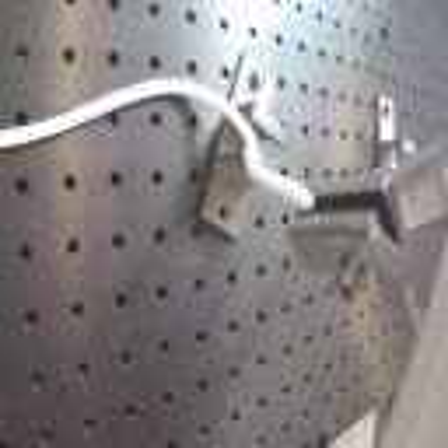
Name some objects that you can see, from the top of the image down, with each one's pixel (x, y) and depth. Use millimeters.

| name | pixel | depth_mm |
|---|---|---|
| white cable | [138, 92] | 186 |
| metal bracket | [390, 152] | 325 |
| metal bracket | [229, 180] | 226 |

